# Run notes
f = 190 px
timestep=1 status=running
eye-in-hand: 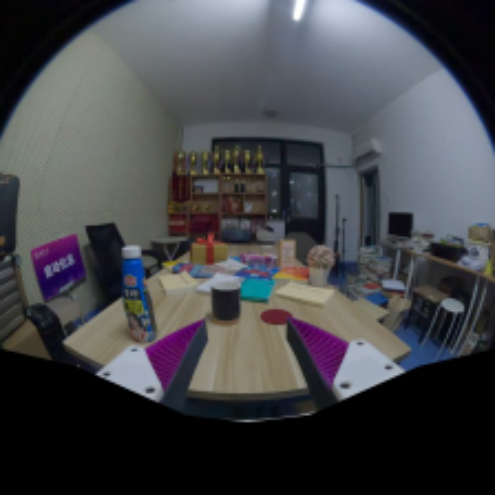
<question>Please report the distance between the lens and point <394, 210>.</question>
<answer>The distance from the camera to point <394, 210> is 2.41 m.</answer>
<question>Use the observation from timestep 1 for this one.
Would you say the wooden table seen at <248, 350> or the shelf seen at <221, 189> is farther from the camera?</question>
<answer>Between the wooden table seen at <248, 350> and the shelf seen at <221, 189>, the greater distance from the camera belongs to the shelf.</answer>
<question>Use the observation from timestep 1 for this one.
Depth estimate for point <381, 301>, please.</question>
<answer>Point <381, 301> sits 1.56 m from the camera.</answer>
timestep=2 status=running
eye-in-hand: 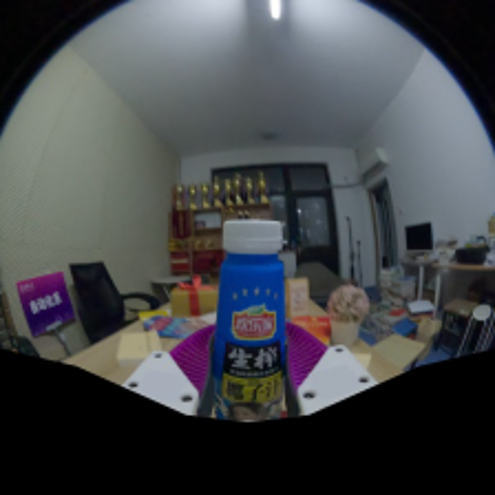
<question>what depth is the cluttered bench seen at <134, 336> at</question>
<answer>In camera coordinates, the cluttered bench seen at <134, 336> has a depth of 0.48 m.</answer>
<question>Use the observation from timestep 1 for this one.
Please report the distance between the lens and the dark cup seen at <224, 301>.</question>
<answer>The dark cup seen at <224, 301> is at a depth of 0.46 m.</answer>
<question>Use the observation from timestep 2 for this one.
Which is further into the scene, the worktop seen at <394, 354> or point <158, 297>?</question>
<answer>Between the worktop seen at <394, 354> and point <158, 297>, the one lying at greater depth is point <158, 297>.</answer>
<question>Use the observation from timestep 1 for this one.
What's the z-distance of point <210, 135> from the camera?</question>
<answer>Point <210, 135> appears at a camera distance of 3.46 m.</answer>
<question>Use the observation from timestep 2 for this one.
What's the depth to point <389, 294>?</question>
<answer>Looking through the camera, point <389, 294> is about 1.73 m away.</answer>
